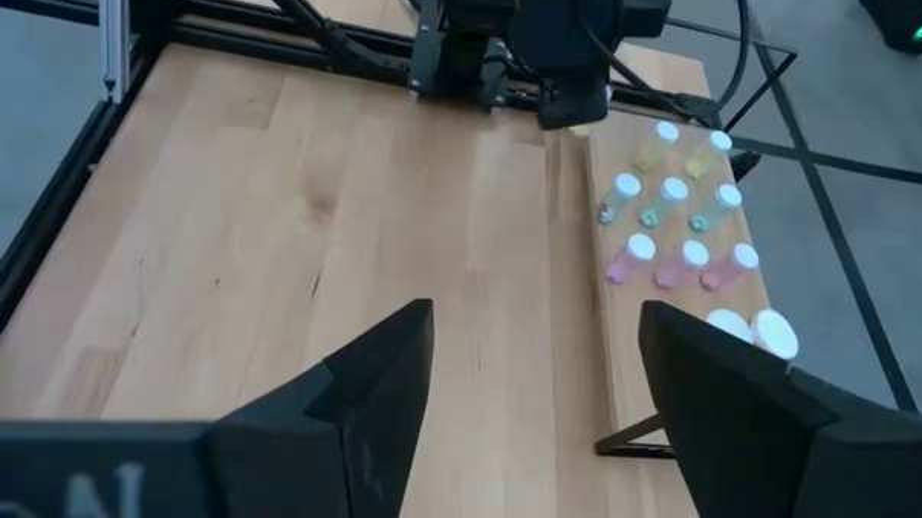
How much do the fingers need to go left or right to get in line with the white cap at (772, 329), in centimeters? 24.1cm right.
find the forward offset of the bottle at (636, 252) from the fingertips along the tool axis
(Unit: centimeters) 32.3cm.
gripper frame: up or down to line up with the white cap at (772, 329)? Down.
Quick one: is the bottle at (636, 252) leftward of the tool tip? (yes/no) No.
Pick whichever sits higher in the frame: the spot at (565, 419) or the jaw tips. The jaw tips.
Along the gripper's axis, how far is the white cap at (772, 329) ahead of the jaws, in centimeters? 28.3cm.
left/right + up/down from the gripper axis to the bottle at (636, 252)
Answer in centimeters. 12.4cm right, 11.4cm down.
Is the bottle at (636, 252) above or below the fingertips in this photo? Above.
